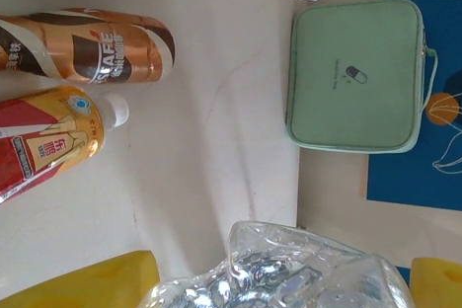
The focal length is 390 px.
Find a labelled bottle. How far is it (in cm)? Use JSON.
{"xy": [74, 44], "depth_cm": 26.9}
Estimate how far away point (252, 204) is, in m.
0.612
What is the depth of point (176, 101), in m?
0.440
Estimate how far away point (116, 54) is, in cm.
29.2
